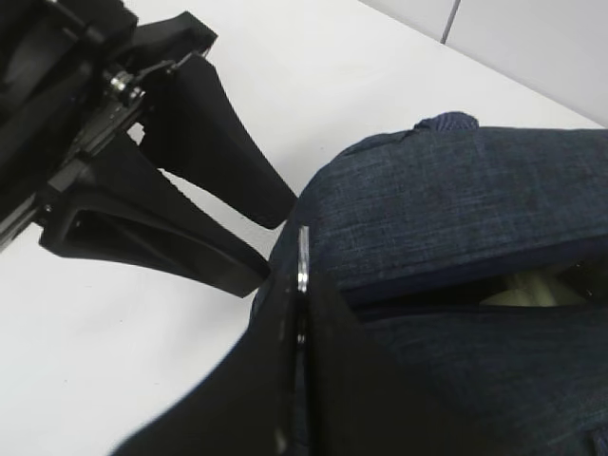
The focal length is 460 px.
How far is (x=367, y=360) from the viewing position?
0.263 ft

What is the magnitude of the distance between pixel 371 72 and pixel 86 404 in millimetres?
437

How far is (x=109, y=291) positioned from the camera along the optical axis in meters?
0.361

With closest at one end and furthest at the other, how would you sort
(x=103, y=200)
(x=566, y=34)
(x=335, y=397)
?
(x=335, y=397) < (x=103, y=200) < (x=566, y=34)

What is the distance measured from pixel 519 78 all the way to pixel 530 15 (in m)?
0.074

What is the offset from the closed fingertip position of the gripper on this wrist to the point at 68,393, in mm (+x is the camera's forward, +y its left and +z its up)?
(192, 157, -96)

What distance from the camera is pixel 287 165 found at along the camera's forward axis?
1.481 feet

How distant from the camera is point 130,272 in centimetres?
37.2

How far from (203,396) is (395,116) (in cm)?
46.5

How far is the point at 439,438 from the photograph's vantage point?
0.058m

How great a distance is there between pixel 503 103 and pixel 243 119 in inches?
11.29

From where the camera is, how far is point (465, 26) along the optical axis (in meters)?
0.563

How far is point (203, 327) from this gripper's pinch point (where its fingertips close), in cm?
24.3

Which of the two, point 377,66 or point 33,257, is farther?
point 377,66

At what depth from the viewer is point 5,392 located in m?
0.311

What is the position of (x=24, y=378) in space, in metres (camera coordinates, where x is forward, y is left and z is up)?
(0.318, 0.191, -0.114)

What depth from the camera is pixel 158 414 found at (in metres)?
0.307

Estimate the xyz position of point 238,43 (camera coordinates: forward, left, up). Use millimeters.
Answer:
(578, 83, 207)

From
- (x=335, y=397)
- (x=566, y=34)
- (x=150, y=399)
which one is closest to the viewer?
(x=335, y=397)

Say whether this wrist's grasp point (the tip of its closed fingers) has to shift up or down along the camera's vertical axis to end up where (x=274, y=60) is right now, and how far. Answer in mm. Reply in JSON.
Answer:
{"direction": "up", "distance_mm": 205}

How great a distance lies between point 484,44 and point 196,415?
0.590 m

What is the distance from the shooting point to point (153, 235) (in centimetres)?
17.9

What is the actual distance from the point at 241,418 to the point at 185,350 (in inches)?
11.39

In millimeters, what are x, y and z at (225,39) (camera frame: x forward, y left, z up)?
(581, 100, 213)

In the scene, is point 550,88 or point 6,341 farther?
point 550,88

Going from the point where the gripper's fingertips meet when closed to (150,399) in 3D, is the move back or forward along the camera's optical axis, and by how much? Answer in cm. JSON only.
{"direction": "forward", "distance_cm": 19.1}

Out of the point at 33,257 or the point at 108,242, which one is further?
the point at 33,257
